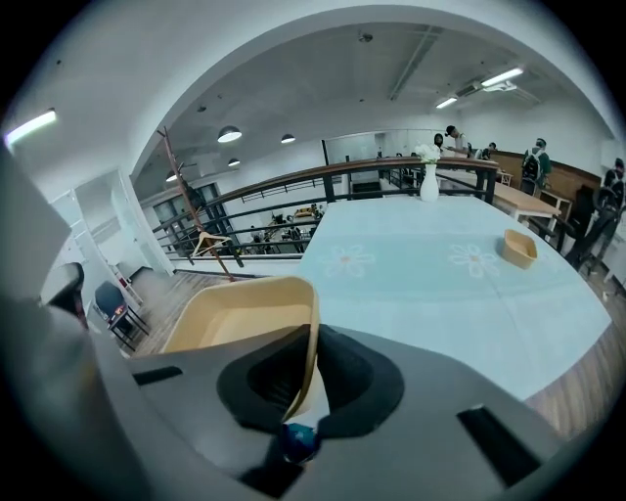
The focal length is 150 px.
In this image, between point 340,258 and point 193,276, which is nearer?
point 340,258

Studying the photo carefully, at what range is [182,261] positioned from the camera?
2.532 m

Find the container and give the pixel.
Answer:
(235, 314)

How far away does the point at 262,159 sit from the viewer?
6.205m

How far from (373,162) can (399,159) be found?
17.4cm

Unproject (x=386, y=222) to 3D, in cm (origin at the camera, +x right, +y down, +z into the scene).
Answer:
(29.5, -12.4, 56.2)

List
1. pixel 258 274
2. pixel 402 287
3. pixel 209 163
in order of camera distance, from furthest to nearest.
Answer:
pixel 209 163 > pixel 258 274 > pixel 402 287

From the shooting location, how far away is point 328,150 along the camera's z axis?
5979 millimetres

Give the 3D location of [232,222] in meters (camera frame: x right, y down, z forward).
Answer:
(-4.146, -1.544, 6.855)

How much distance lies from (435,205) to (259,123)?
255.11 inches

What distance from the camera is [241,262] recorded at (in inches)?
71.58

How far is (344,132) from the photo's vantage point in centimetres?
511.7

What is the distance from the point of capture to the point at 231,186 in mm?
6879

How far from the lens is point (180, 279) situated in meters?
2.221

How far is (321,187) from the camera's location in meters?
6.628

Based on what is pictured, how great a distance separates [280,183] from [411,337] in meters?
1.205

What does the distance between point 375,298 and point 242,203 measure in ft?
27.924
